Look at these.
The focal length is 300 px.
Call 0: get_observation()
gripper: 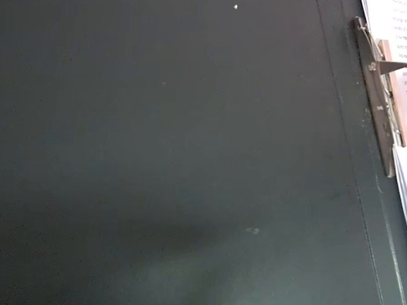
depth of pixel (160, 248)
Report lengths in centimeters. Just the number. 11.1
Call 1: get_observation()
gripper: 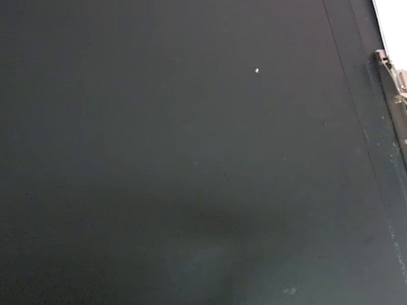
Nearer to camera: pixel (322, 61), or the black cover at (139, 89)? black cover at (139, 89)
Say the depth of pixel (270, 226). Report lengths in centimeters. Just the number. 12.7
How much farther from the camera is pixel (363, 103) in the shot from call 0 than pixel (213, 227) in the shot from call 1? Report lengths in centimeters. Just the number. 5.6
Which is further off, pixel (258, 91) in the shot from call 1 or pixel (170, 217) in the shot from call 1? pixel (258, 91) in the shot from call 1
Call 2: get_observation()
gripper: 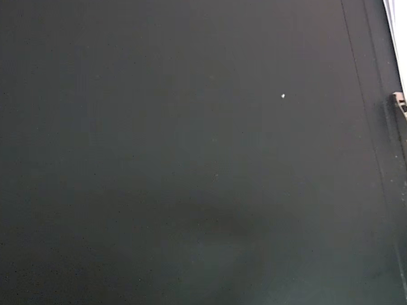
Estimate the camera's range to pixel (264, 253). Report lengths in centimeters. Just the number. 12.5
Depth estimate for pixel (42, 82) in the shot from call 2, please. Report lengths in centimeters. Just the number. 11.5
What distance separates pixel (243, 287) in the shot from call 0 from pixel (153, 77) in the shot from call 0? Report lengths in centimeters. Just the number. 8.4
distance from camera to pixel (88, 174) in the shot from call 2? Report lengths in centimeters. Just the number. 11.2
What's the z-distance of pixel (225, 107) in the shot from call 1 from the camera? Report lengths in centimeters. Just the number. 13.2
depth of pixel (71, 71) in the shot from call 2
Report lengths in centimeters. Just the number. 11.9
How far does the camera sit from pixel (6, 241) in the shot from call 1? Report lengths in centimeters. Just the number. 10.0
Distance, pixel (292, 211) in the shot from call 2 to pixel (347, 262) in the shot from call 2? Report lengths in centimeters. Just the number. 4.2
